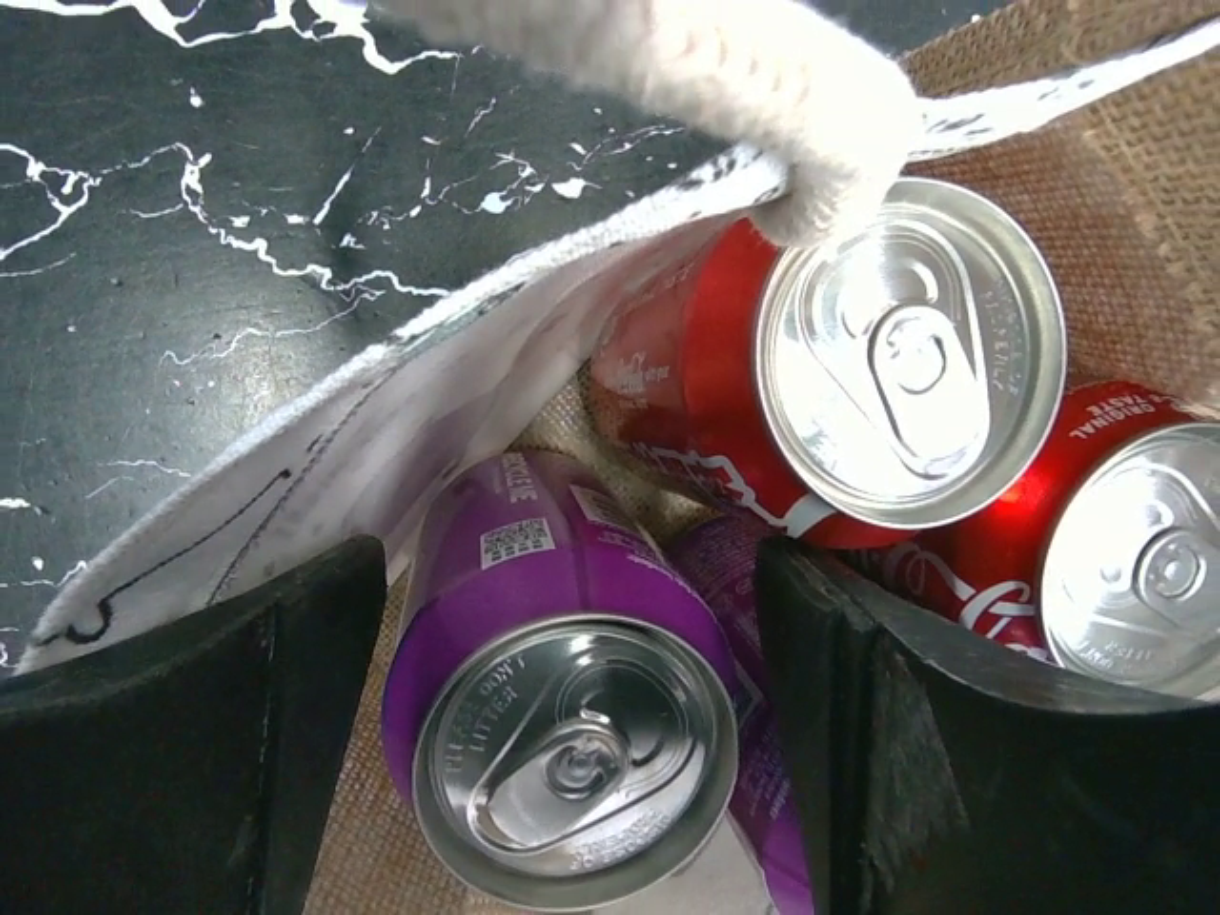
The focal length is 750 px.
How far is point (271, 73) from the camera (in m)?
0.199
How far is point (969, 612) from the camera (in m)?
0.143
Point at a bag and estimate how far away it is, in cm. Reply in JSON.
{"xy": [1095, 138], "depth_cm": 10.5}
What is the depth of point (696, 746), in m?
0.122
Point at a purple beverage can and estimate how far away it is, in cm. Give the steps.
Pixel: (561, 734)
Opposite edges: (413, 807), (678, 578)
Apparent size = sqrt((678 - 413)^2 + (807 - 578)^2) = 350 px
Physical size: about 5.6 cm
Depth = focal length * physical size / apparent size = 750 * 5.6 / 350 = 12.0 cm
